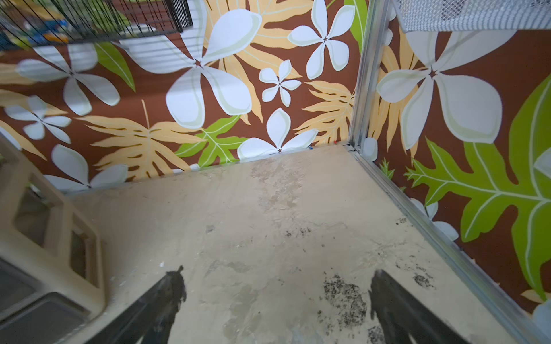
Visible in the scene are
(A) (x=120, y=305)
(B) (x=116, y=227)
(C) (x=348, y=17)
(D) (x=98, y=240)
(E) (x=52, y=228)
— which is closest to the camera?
(E) (x=52, y=228)

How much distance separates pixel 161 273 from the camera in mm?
296

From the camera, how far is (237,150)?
523mm

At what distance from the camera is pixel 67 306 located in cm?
22.2

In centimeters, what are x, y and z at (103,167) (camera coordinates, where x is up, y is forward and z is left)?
(0.9, 47.9, 42.5)

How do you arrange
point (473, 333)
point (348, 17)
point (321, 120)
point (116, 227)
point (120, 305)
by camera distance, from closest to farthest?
point (473, 333) → point (120, 305) → point (116, 227) → point (348, 17) → point (321, 120)

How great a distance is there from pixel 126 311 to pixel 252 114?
17.65 inches

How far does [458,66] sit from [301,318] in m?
0.398

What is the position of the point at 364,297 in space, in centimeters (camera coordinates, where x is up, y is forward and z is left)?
(-15.1, 24.8, -11.7)

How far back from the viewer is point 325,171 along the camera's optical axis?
17.58 inches

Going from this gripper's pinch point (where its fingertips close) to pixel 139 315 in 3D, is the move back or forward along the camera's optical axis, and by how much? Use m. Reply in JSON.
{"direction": "back", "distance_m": 0.027}

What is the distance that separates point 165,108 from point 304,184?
0.349 meters

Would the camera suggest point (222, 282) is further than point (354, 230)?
No

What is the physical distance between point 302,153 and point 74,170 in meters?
0.566

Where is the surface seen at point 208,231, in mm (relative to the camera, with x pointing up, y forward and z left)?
(-100, 347, 117)

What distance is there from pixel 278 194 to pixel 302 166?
4.20 inches

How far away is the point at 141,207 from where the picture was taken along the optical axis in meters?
0.409

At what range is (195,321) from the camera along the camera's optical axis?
0.245 meters

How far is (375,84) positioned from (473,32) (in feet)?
0.695

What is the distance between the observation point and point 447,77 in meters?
0.304

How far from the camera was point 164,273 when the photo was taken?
295 mm

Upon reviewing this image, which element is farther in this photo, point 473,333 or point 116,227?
point 116,227

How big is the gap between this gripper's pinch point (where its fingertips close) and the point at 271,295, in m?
0.195

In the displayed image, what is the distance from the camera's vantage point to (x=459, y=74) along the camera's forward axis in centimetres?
28.5

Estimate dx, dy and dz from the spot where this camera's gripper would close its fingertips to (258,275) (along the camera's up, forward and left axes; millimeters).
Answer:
(-91, 187, 24)

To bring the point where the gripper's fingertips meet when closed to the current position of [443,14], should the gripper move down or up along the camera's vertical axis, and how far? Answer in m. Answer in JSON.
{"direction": "up", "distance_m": 0.194}

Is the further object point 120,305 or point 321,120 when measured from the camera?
point 321,120
